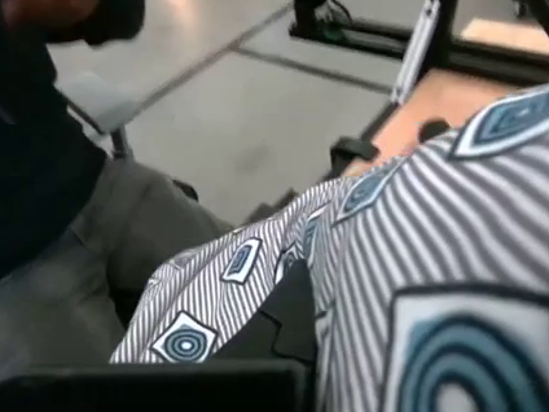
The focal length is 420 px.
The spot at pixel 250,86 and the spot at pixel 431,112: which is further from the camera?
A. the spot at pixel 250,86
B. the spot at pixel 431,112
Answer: A
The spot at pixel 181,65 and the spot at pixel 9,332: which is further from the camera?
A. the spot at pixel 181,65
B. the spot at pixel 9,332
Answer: A
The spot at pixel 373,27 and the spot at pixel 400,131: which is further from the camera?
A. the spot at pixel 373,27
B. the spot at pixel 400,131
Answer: A
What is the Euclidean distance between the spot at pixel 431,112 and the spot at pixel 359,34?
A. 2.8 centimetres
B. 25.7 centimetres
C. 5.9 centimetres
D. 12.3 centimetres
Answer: B
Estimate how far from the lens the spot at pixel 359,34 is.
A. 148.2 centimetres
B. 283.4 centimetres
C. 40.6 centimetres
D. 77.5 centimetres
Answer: D
